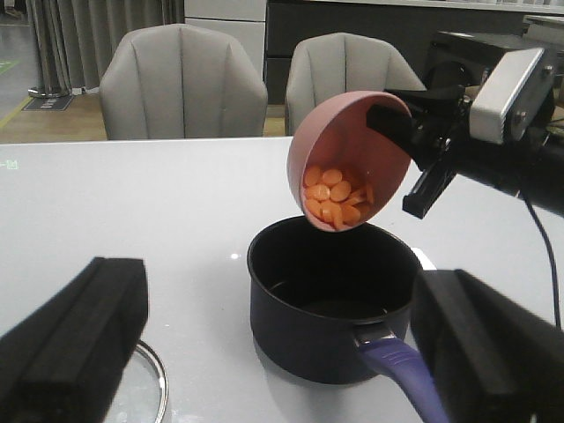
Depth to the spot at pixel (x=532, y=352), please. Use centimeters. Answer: 7.3
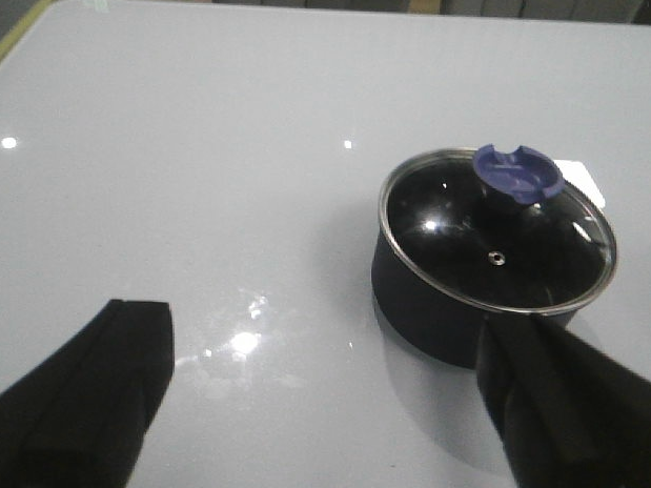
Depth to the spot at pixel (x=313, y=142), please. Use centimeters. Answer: 56.9
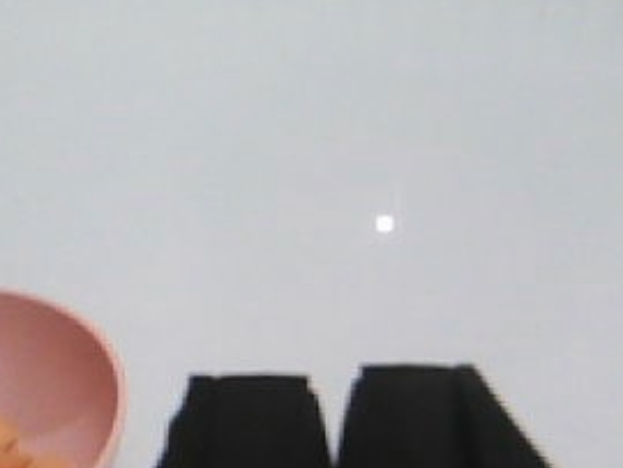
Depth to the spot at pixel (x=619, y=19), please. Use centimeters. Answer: 75.4
